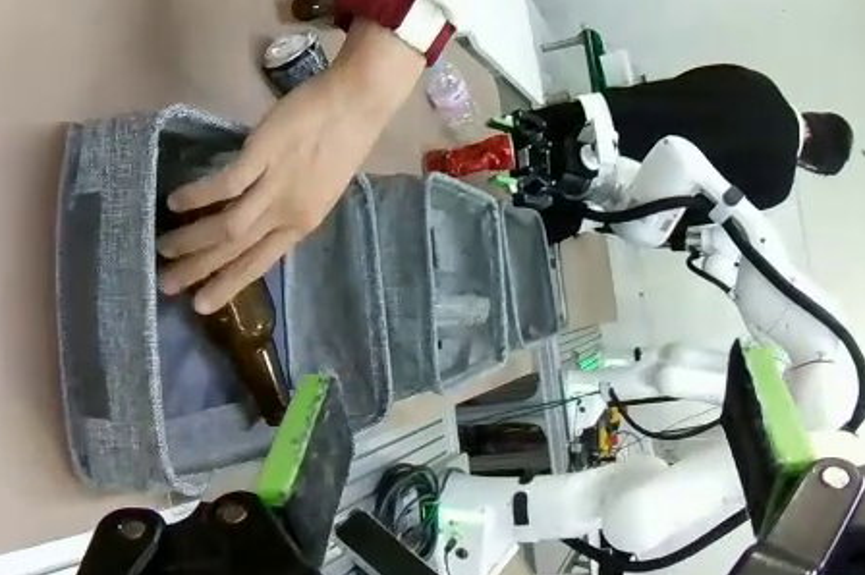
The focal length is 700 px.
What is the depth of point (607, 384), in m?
2.10
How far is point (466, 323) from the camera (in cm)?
83.8
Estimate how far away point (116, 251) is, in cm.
37.2
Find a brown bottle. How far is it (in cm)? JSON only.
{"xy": [242, 325], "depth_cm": 46.8}
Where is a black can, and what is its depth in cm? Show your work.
Pixel: (306, 53)
Opposite edges: (266, 75), (319, 43)
Size in pixels = √((319 - 266)² + (75 - 43)²) = 62 px
Real size ≈ 5.6 cm
Distance = focal length · real size / size in pixels = 700 · 5.6 / 62 = 63.2 cm
